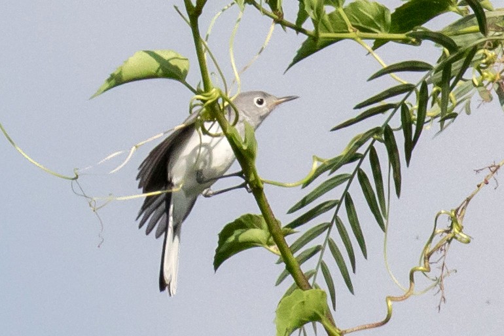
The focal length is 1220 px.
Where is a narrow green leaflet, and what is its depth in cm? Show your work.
Position in the image: (148, 68)
Edge pixels: (91, 97), (188, 60)
Size in the image = √((188 - 91)² + (97 - 60)²) = 104 px
True size ≈ 5.1 cm
Distance from the camera = focal length · true size / size in the image = 1220 · 5.1 / 104 = 59.8 cm
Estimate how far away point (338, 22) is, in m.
0.637
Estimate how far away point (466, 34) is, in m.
0.635
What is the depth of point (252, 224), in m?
0.636
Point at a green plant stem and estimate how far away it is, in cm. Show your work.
Position in the image: (249, 165)
Edge pixels: (186, 0), (328, 333)
Size in the image = √((328 - 186)² + (333 - 0)²) = 362 px
True size ≈ 17.3 cm
Distance from the camera = focal length · true size / size in the image = 1220 · 17.3 / 362 = 58.3 cm
